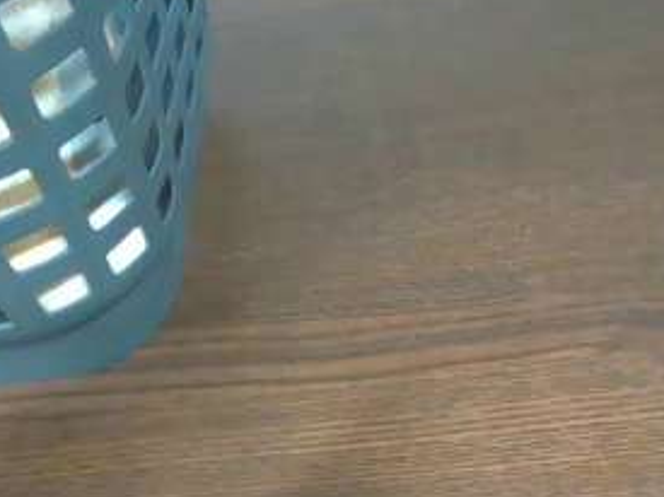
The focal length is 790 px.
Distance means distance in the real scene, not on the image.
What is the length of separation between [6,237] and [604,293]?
0.678 ft

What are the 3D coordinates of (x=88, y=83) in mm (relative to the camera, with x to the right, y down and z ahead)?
(-70, -48, 228)

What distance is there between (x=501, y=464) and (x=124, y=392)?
139mm

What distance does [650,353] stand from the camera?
0.880 ft

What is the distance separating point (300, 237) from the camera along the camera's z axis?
33.6 centimetres

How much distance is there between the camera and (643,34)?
39.9 centimetres

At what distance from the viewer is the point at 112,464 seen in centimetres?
27.5

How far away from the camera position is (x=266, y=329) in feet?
1.00

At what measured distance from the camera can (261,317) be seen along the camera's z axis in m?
0.31

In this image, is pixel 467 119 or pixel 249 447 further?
pixel 467 119

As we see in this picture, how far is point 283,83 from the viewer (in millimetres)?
419

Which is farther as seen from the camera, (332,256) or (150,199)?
(332,256)

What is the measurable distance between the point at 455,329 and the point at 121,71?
147mm

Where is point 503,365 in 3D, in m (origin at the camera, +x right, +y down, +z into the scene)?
(0.061, 0.041, 0.276)

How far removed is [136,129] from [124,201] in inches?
1.15

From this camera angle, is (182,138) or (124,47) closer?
(124,47)

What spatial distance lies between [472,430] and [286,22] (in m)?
0.29

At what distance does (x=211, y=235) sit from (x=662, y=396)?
193 mm

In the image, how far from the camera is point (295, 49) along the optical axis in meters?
0.44

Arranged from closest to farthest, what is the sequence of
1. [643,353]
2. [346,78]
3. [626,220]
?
1. [643,353]
2. [626,220]
3. [346,78]

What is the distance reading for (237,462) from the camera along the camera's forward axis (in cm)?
26.7

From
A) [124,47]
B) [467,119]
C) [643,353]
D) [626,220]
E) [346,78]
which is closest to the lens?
[124,47]

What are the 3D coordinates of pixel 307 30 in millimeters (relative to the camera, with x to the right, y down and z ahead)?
(-13, -128, 454)
